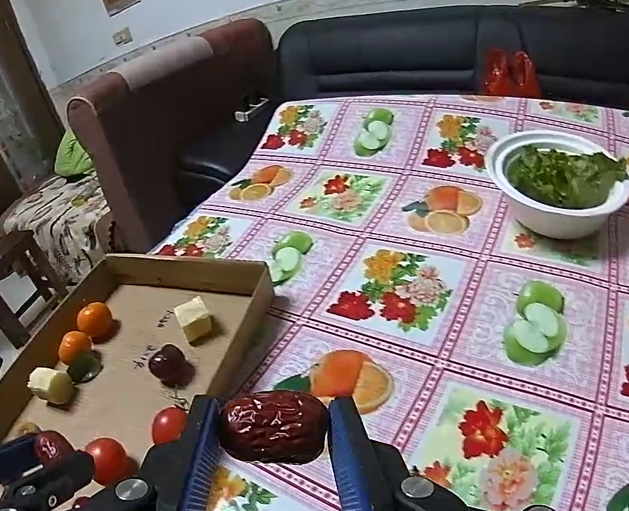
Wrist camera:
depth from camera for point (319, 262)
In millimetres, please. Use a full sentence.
The range from the camera to point (319, 262) is 419 millimetres.
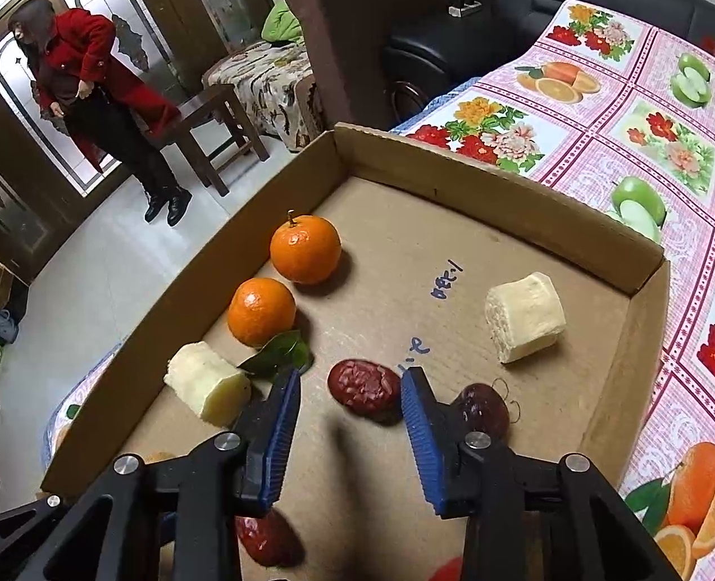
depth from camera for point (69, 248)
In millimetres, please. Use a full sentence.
The range from the camera to point (69, 248) is 2042 millimetres.
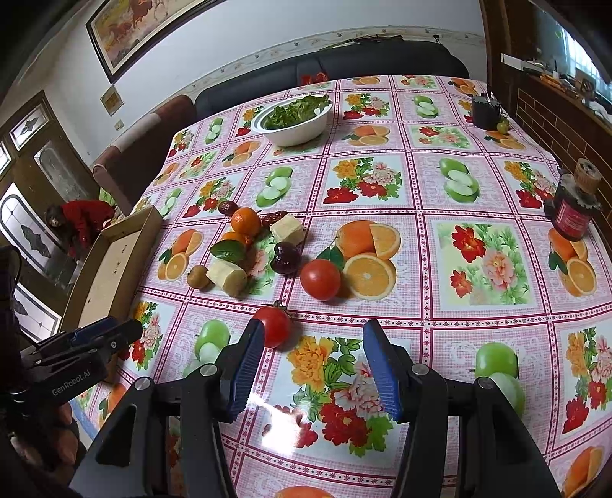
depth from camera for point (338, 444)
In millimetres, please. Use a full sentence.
The range from the camera to point (338, 444) is 127 millimetres.
